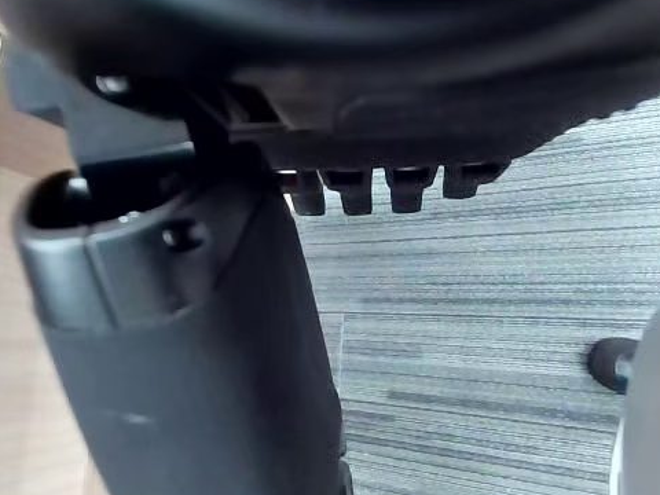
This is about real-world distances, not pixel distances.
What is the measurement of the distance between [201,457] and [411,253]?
592 mm

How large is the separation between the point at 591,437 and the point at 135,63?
24.13 inches

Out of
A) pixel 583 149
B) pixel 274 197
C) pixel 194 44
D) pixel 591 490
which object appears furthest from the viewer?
pixel 583 149

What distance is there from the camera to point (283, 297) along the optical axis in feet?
0.22

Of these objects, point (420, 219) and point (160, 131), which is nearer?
point (160, 131)

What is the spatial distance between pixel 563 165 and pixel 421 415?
0.40 meters

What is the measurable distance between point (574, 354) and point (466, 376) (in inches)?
5.56

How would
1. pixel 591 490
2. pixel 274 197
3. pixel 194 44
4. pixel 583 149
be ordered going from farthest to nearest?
pixel 583 149 > pixel 591 490 > pixel 274 197 > pixel 194 44

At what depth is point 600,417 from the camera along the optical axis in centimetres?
48.4

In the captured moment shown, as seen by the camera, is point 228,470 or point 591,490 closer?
point 228,470

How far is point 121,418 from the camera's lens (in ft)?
0.20

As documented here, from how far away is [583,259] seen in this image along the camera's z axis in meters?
0.53

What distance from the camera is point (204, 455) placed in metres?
0.06

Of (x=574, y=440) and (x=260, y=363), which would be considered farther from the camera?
(x=574, y=440)

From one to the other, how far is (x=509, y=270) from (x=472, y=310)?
7.6cm

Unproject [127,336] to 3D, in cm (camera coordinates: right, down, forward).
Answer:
(-2.6, 1.1, 5.4)

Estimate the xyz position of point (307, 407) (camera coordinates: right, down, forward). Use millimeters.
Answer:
(-4, 28, 70)

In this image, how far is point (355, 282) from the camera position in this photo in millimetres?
669

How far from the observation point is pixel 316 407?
7.3cm

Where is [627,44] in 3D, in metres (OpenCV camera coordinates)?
(0.033, -0.022, 0.045)

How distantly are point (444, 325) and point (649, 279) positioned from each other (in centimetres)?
26.1

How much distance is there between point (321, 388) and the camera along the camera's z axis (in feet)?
0.25

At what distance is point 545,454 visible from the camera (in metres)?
0.51
